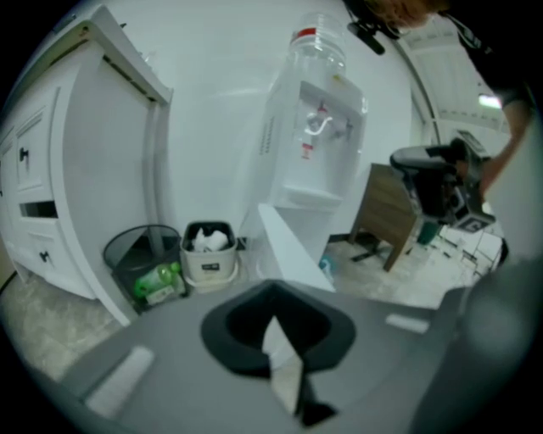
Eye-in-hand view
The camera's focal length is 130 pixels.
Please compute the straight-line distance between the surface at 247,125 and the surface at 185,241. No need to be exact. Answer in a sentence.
Measured point to point, the surface at 247,125 and the surface at 185,241 are 0.55m apart.
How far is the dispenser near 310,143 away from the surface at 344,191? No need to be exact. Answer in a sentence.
The direct distance between the dispenser near 310,143 and the surface at 344,191 works out to 0.21m.
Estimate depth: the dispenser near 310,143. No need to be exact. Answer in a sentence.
The dispenser near 310,143 sits 0.33m from the camera.
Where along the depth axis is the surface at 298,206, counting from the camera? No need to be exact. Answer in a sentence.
From the viewpoint of this photo, the surface at 298,206 is 0.35m away.
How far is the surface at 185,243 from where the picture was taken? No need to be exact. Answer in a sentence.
From where the picture was taken, the surface at 185,243 is about 0.41m away.
